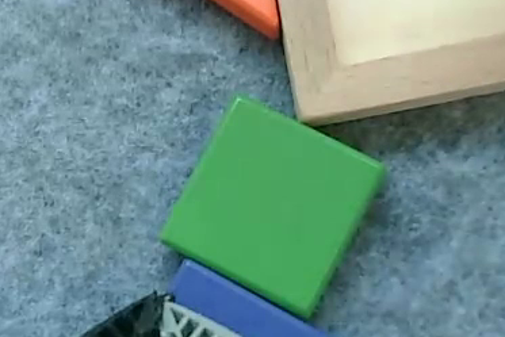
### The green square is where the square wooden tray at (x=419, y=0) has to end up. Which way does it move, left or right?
left

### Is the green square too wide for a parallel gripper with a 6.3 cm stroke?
no

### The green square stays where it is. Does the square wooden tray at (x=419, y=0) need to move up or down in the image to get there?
down

